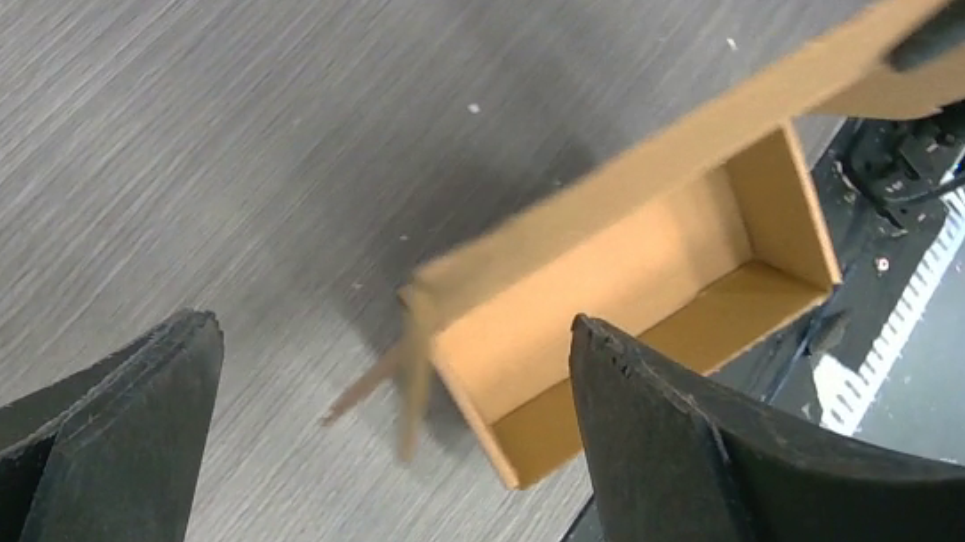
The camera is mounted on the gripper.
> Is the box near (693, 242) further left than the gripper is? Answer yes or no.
no
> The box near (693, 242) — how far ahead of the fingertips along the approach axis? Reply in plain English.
Something like 5.7 in.
